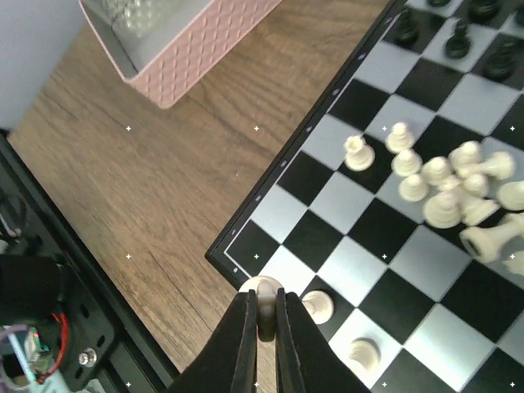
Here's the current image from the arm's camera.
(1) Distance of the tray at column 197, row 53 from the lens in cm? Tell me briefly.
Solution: 29.2cm or so.
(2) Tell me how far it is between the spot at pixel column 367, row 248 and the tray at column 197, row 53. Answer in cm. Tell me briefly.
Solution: Just about 22.6cm.
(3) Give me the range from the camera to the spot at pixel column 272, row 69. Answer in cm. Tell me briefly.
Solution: It's about 28.3cm away.
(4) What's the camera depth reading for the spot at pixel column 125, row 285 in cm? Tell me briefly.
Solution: Roughly 29.4cm.
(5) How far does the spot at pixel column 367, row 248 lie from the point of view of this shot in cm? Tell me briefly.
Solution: I'd estimate 19.9cm.
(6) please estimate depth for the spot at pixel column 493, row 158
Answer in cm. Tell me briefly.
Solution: The spot at pixel column 493, row 158 sits about 17.2cm away.
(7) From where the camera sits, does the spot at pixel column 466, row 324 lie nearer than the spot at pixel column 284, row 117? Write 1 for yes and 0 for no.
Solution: 1
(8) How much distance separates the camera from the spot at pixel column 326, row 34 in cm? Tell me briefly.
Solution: 26.9cm from the camera.
